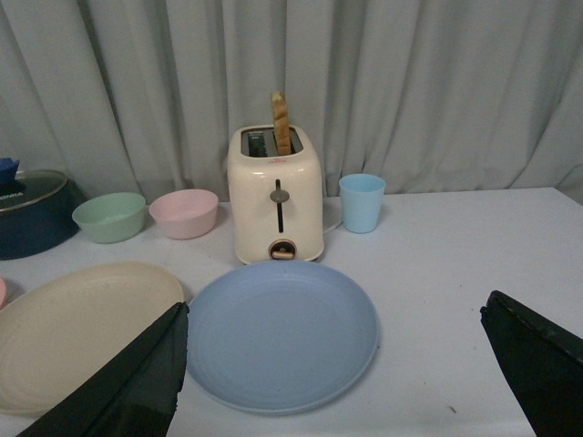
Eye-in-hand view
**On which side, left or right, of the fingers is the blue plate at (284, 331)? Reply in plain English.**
Aligning the TCP with the blue plate at (284, 331) requires a shift to the left.

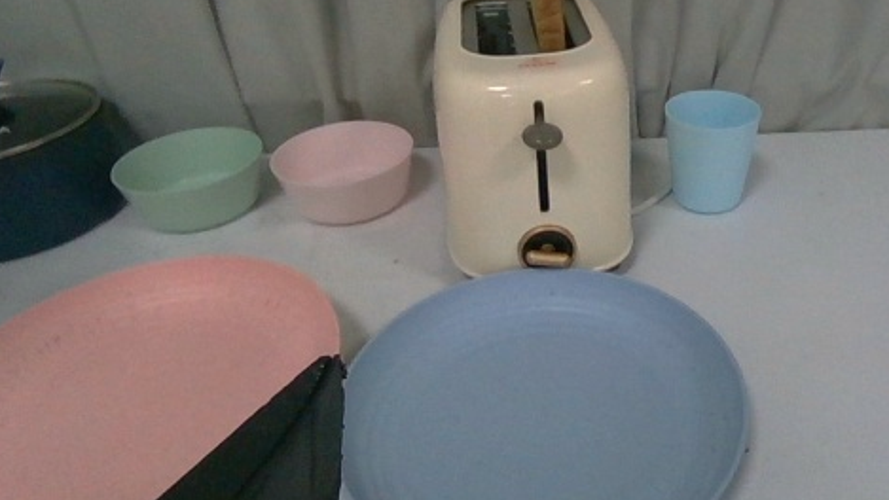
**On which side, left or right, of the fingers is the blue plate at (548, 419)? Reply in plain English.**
Aligning the TCP with the blue plate at (548, 419) requires a shift to the left.

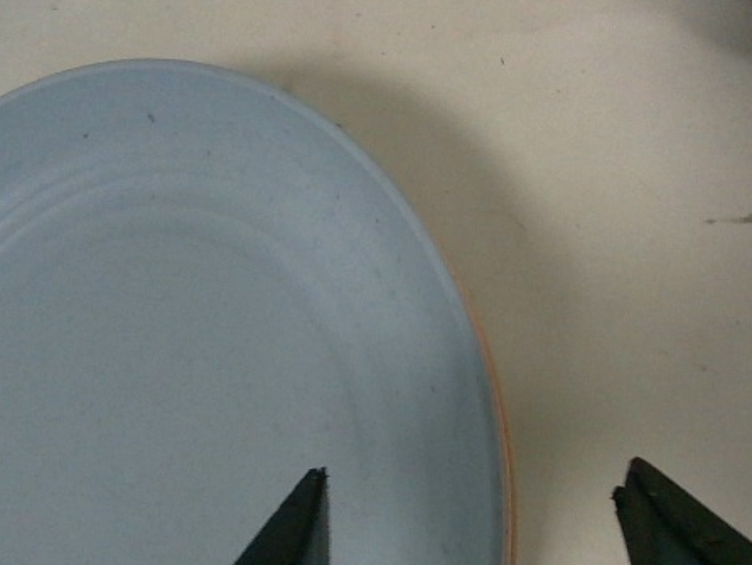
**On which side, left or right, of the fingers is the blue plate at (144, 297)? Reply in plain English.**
Aligning the TCP with the blue plate at (144, 297) requires a shift to the left.

